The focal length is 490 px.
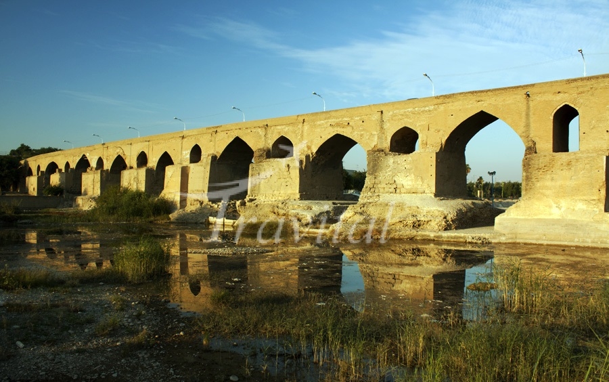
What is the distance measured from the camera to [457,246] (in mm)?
15141

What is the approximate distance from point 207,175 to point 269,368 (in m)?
24.9

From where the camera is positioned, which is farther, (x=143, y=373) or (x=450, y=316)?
(x=450, y=316)

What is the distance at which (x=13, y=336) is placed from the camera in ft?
18.7

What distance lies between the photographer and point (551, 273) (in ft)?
32.7

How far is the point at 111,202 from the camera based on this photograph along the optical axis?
1119 inches

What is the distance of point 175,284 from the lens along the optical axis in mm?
9078

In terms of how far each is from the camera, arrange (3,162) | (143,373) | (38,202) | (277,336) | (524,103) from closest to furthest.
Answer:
(143,373), (277,336), (524,103), (38,202), (3,162)

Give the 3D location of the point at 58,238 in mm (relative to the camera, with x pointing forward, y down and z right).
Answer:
(18203, 1738, -9089)

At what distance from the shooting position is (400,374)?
4.68 metres

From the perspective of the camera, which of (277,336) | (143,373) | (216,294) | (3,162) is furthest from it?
(3,162)

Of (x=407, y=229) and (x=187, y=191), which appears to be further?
(x=187, y=191)

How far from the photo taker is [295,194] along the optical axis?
942 inches

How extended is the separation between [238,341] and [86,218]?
24.5m

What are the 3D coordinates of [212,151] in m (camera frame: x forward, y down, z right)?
(29.67, -2.38, -5.52)

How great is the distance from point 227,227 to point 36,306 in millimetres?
17833

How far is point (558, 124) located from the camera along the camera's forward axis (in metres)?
17.3

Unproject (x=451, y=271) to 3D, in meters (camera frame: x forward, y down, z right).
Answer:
(10.70, 1.76, 3.20)

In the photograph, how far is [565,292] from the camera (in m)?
7.98

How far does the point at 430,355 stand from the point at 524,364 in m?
0.82

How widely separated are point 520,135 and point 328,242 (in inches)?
306

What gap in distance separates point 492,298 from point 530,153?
425 inches

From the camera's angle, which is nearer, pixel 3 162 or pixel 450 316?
pixel 450 316
